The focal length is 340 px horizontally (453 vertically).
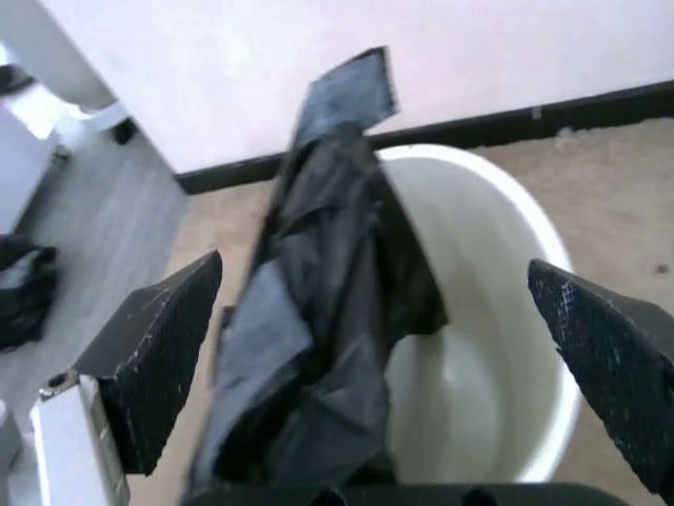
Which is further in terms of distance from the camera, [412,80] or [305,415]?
[412,80]

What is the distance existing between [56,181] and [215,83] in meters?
0.887

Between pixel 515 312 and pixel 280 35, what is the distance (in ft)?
1.527

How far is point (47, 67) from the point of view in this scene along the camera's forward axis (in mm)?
936

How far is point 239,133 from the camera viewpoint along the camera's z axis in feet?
2.387

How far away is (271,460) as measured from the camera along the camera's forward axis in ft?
0.733

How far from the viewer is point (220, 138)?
748 millimetres

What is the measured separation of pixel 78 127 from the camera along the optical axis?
1.294 metres

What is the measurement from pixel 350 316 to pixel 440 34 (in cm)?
41.2

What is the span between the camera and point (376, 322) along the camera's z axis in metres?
0.261

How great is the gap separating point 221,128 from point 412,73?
399 mm

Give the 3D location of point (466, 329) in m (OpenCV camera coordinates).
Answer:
(0.200, 0.082, 0.505)

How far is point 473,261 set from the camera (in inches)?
14.05

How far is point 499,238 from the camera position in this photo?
30.3 cm

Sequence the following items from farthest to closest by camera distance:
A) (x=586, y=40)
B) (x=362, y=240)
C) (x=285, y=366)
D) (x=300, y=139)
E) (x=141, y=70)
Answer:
1. (x=141, y=70)
2. (x=586, y=40)
3. (x=300, y=139)
4. (x=362, y=240)
5. (x=285, y=366)

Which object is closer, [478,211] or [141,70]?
[478,211]

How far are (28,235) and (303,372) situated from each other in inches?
49.56

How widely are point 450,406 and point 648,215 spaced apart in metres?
0.355

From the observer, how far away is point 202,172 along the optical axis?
0.830 m

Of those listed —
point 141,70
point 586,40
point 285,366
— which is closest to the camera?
point 285,366

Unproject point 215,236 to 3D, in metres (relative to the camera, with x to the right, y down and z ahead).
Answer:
(-0.268, -0.033, 0.792)

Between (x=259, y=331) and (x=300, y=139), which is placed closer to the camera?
(x=259, y=331)

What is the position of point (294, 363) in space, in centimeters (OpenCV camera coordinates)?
(-2.4, 5.2, 22.0)
